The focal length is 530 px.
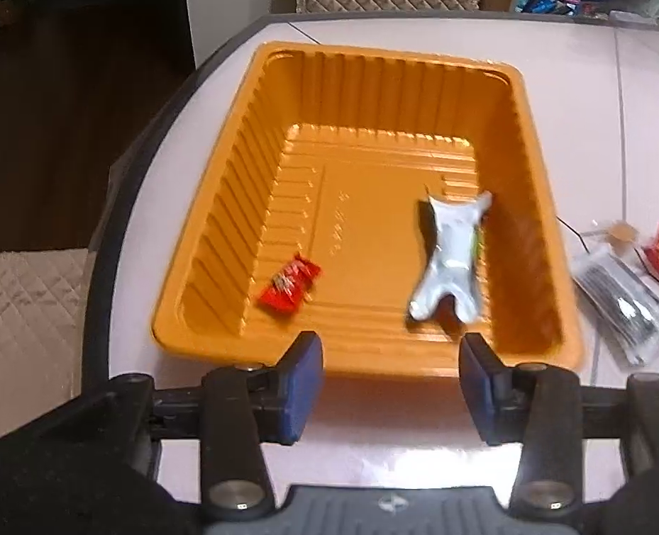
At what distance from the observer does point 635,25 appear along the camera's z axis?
0.60m

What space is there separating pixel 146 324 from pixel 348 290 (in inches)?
5.37

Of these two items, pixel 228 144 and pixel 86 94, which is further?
pixel 86 94

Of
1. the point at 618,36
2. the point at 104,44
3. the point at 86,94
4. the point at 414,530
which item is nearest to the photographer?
the point at 414,530

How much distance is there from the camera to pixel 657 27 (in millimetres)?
611

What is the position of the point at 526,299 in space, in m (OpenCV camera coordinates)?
(0.116, 0.020, 0.297)

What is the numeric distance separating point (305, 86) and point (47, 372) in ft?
1.73

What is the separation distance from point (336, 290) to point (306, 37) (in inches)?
12.94

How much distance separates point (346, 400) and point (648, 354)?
0.20 metres

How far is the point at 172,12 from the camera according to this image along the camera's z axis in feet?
6.60

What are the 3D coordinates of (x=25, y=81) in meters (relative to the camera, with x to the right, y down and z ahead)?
(-1.242, -0.698, 1.767)

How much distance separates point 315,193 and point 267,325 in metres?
0.12

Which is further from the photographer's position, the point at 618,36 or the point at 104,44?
the point at 104,44

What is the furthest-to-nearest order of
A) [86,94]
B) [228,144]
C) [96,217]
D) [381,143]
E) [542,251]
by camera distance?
[86,94] → [96,217] → [381,143] → [228,144] → [542,251]

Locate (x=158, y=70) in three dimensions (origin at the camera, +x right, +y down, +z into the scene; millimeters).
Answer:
(-637, -695, 1757)

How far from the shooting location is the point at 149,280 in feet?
1.16

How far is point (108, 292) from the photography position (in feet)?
1.14

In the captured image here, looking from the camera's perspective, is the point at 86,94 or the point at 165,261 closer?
the point at 165,261

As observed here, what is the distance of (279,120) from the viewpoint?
417 millimetres

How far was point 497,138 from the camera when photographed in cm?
39.0

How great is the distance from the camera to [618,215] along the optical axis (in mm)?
390

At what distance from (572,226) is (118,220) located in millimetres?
354

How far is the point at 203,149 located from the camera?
0.43 m
